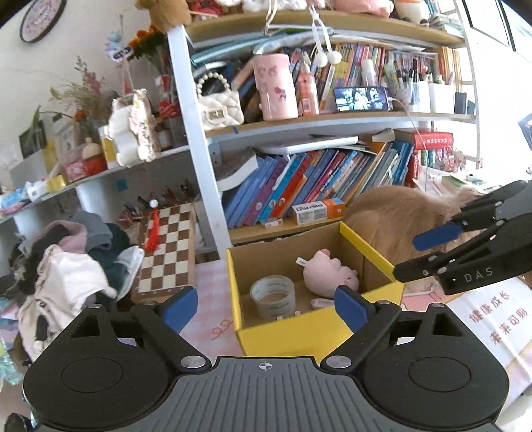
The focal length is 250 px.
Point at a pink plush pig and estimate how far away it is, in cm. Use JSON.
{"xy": [329, 272], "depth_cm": 43.6}
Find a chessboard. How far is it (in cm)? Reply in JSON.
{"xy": [168, 246], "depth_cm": 56.2}
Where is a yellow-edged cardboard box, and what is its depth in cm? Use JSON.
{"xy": [319, 329], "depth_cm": 29.9}
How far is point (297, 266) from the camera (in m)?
0.501
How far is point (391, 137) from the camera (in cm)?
73.2
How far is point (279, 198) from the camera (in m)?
0.706
